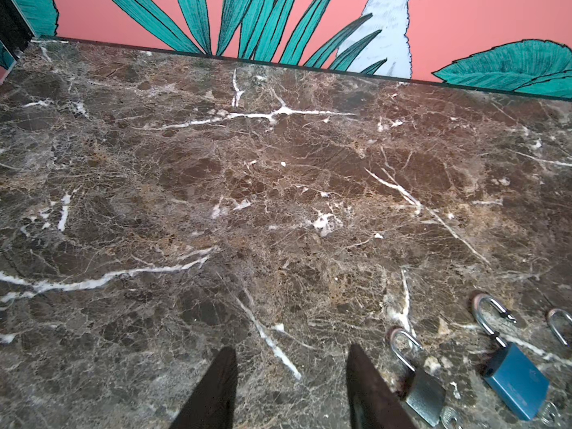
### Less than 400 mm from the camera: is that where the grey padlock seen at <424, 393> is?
Yep.

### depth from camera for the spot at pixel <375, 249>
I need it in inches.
11.8 in.

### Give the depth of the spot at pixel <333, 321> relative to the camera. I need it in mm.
264 mm.

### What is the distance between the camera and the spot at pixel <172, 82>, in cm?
37.1 cm.

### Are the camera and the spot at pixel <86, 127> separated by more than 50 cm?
Nope.

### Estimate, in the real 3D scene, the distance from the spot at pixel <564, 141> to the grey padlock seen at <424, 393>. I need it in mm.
437 mm.

